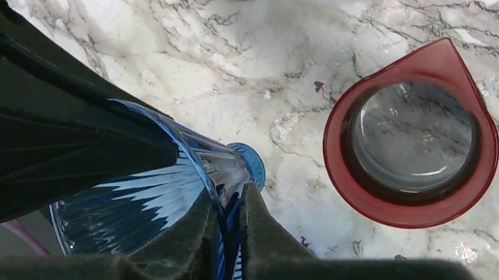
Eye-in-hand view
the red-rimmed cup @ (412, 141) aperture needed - 71 millimetres.
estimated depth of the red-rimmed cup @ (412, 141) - 286 millimetres.
